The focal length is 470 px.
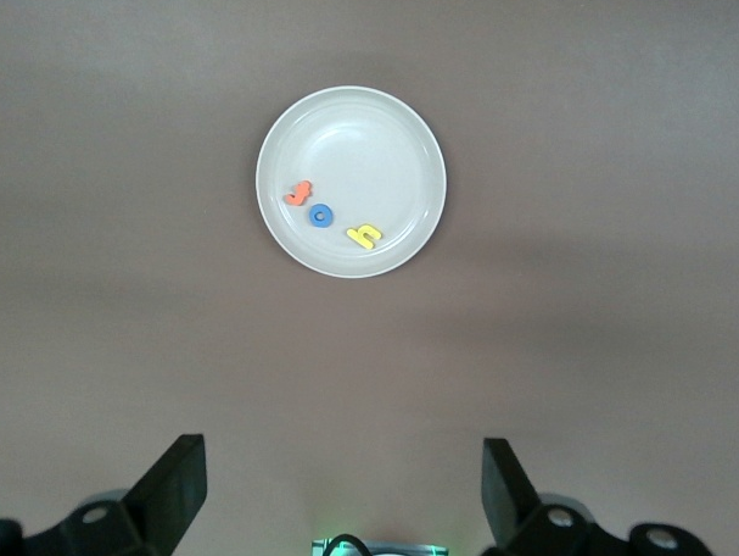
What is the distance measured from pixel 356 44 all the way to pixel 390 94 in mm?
59

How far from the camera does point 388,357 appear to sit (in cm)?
58.0

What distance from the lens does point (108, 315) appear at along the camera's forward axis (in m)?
0.567

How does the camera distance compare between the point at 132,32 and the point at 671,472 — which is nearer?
the point at 132,32

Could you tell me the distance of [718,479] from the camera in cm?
63.0

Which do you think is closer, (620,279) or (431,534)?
(620,279)

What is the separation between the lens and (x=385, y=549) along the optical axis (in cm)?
67.3

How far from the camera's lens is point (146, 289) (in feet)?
1.826

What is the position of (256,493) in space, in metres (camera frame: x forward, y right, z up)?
(0.647, -0.155, -0.295)

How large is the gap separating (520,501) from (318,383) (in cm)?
49.6

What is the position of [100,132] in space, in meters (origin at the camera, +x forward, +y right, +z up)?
(0.502, -0.286, 0.155)

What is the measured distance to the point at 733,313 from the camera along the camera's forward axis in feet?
1.823

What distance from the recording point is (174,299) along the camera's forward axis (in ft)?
1.838

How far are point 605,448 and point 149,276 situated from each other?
24.34 inches

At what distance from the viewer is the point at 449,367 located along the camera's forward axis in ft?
1.912

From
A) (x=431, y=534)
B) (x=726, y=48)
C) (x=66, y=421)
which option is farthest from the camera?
(x=431, y=534)

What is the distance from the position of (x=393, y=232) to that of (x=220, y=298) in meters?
0.218

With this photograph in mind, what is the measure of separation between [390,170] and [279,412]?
0.335 metres

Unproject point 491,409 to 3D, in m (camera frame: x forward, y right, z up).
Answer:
(0.600, 0.156, -0.168)

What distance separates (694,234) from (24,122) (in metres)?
0.745

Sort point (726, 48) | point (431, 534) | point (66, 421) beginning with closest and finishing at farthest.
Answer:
point (726, 48) → point (66, 421) → point (431, 534)

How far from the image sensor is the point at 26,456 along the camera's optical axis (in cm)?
63.1

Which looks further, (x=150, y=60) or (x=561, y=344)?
(x=561, y=344)
